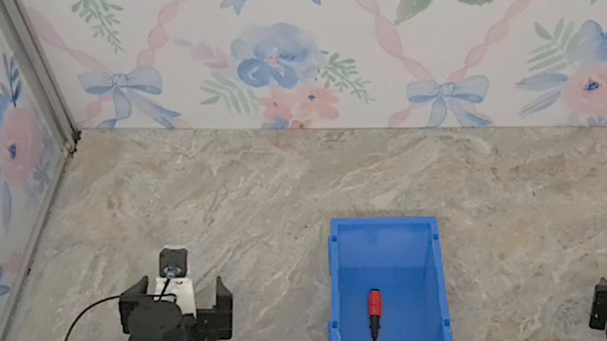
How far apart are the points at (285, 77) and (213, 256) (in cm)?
33.5
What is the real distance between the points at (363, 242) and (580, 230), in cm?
34.9
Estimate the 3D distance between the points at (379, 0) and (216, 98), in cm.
34.3
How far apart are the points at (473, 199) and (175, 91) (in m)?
0.548
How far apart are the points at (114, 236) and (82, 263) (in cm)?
6.5
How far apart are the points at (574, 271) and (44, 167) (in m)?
0.914
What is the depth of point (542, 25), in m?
1.090
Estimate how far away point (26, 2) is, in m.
1.052
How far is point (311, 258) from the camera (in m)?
1.063
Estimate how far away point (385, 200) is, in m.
1.137
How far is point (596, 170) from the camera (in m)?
1.179
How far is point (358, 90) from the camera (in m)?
1.194
